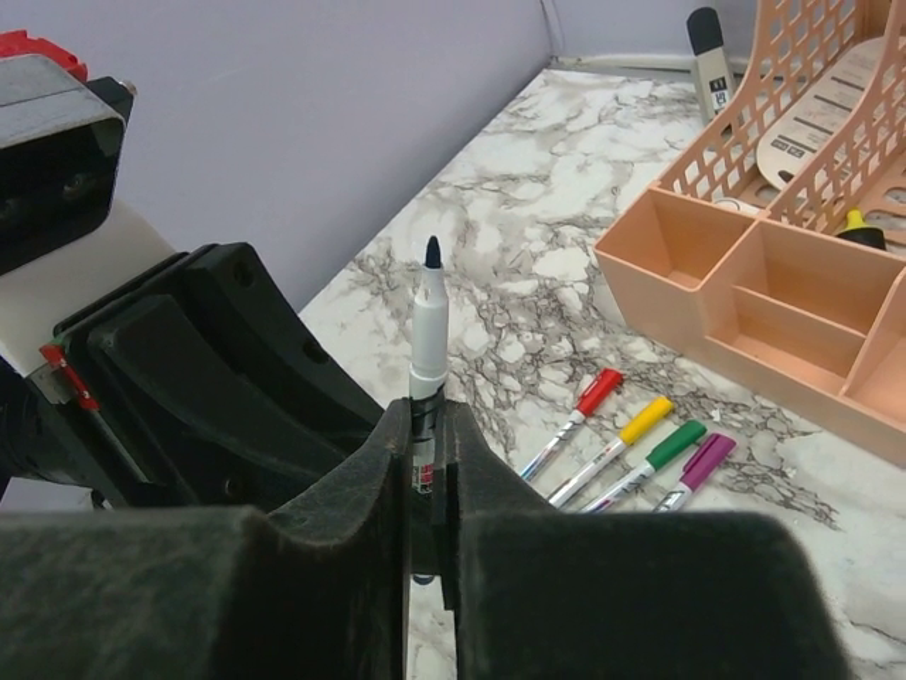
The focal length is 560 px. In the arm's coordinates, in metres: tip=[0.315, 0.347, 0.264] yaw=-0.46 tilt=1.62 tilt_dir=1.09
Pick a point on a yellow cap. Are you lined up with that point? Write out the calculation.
Yellow cap: at (661, 404)
Where the gripper would land, going straight down: (430, 411)
Error right in the image ≈ 0.051 m
Error up in the image ≈ 0.132 m
Image right, in the arm's axes = (cos(yaw), sin(yaw)) = (cos(-0.46), sin(-0.46)) = (0.896, -0.444)
Image up, in the arm's axes = (-sin(yaw), cos(yaw)) = (0.444, 0.896)
Move = error right * image right + error up * image up = 0.051 * (0.896, -0.444) + 0.132 * (0.444, 0.896) = (0.104, 0.096) m
Target = tip + move = (0.315, 0.347) + (0.104, 0.096) = (0.419, 0.443) m
Length of the move = sqrt(0.104^2 + 0.096^2) = 0.142 m
Lined up (within 0.02 m)? 0.142 >= 0.02, so no
